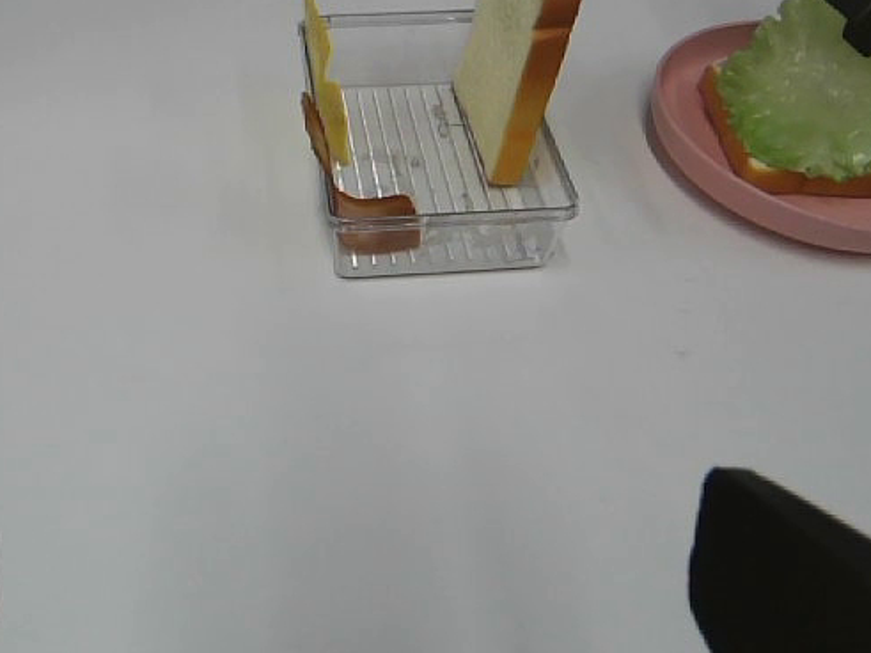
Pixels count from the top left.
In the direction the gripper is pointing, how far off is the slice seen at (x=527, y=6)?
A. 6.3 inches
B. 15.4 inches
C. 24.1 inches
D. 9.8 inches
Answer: B
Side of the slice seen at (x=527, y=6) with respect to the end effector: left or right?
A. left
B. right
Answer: B
